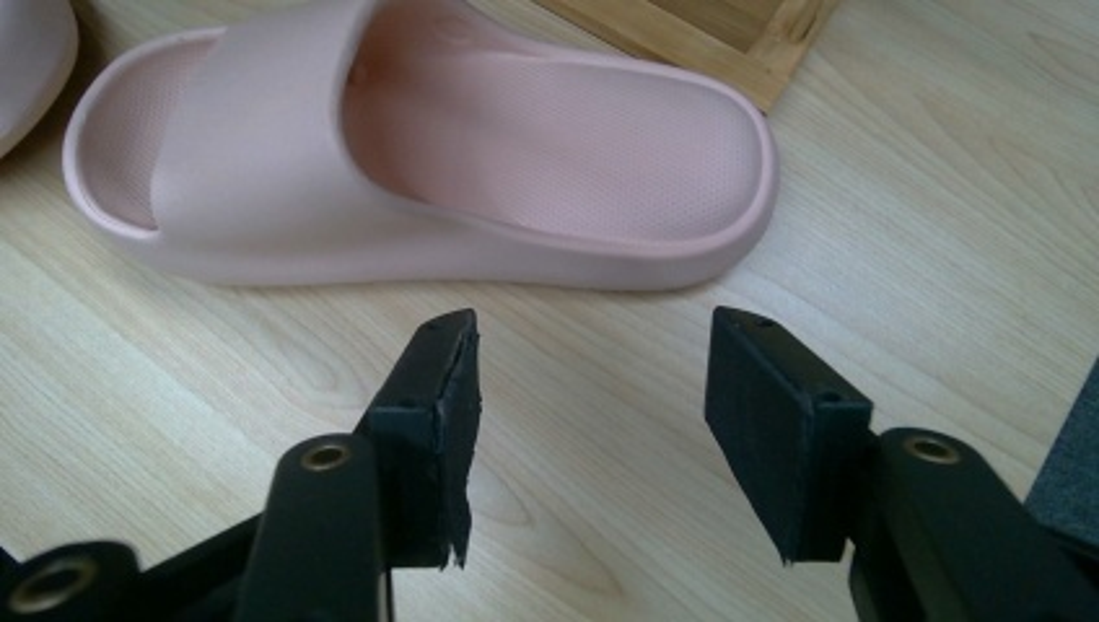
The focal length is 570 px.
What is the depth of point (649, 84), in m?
0.213
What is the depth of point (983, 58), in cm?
24.3
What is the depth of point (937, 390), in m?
0.213
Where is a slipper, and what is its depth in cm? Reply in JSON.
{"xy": [340, 141], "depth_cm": 15.3}
